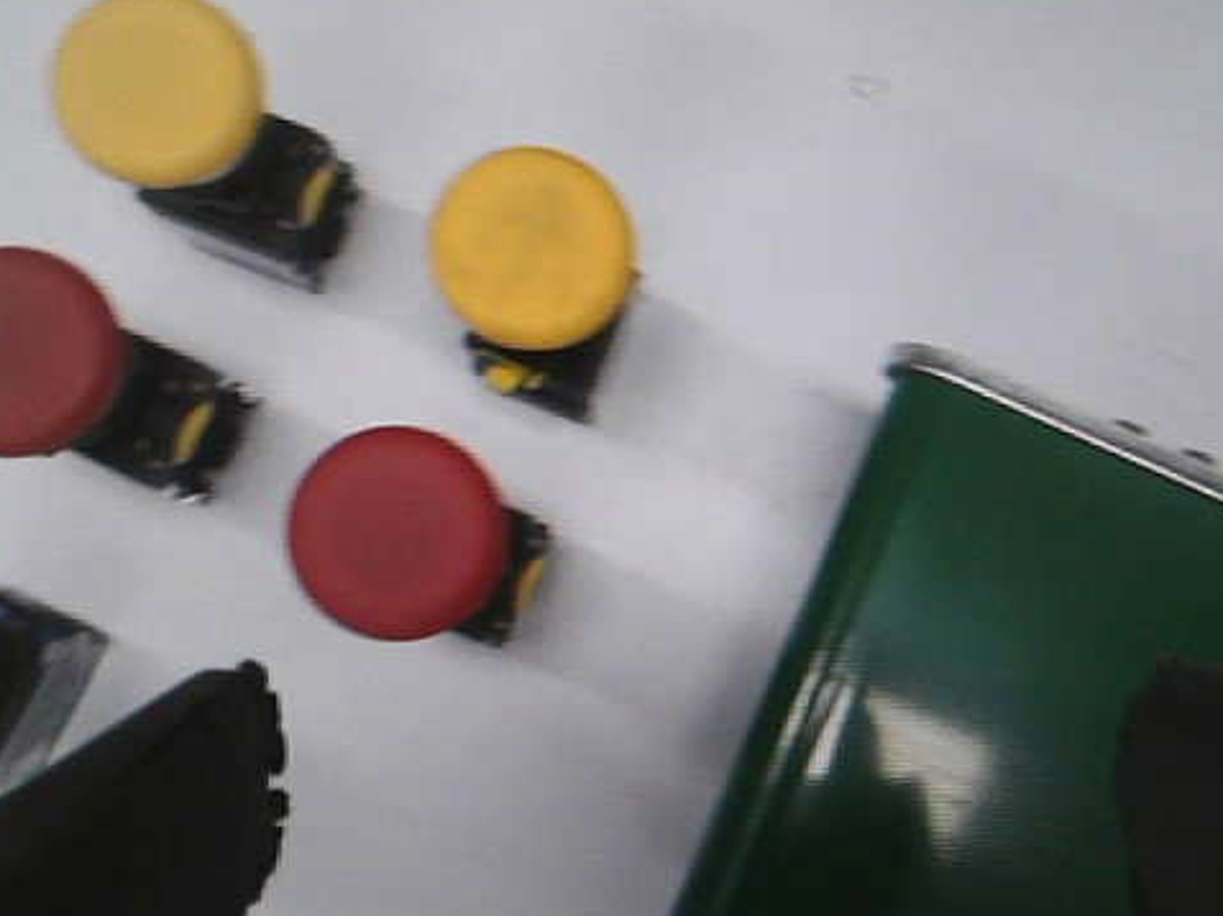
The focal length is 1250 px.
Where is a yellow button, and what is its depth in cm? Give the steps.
Location: (157, 83)
Edge pixels: (55, 88), (259, 88)
Apparent span = 259 - 55 = 204 px
True span ~ 3.6 cm
Distance from the camera = focal length * true span / apparent span = 1250 * 3.6 / 204 = 22.1 cm
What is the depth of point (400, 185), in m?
0.31
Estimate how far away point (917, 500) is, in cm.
23.1
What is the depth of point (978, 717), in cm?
22.5
